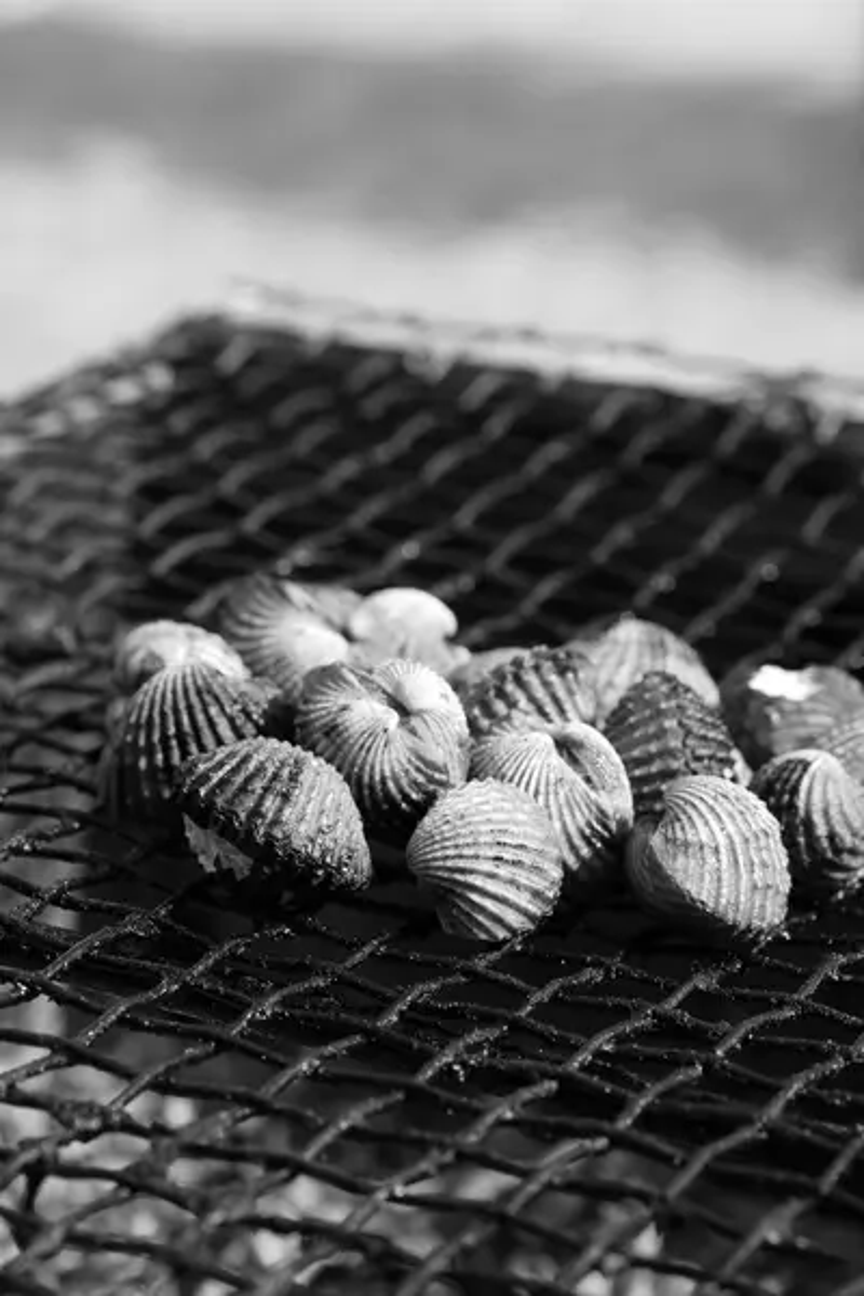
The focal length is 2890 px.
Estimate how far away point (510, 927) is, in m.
0.544
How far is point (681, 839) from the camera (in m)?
0.548
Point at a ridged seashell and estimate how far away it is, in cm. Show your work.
Position in the image: (273, 819)
Edge pixels: (182, 772), (370, 869)
Size in the image = sqrt((370 - 182)^2 + (869 - 772)^2) = 212 px
Real size: about 4.0 cm
Depth = focal length * real size / size in the image = 2890 * 4.0 / 212 = 54.5 cm
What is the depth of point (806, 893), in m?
0.573
